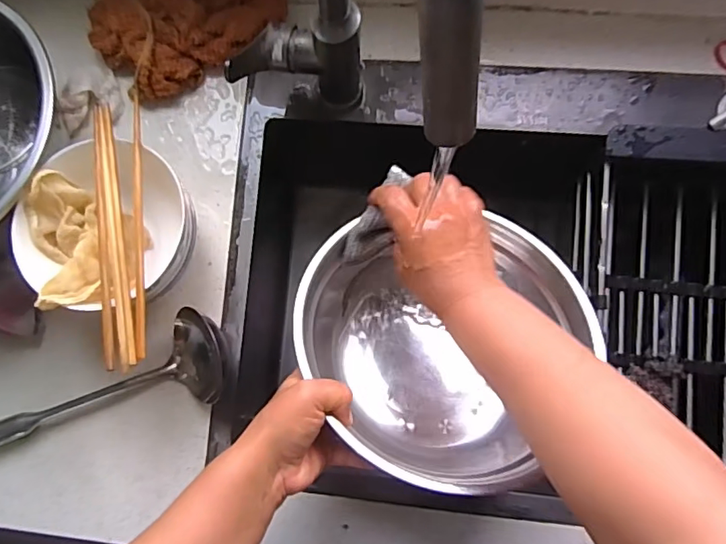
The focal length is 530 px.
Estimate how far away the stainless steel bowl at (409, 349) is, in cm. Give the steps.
Endpoints: (295, 353), (605, 353)
Real size ≈ 28.0 cm
Size in the image = 605 - 295 = 310 px
Distance from the camera = focal length * real size / size in the image = 530 * 28.0 / 310 = 47.9 cm
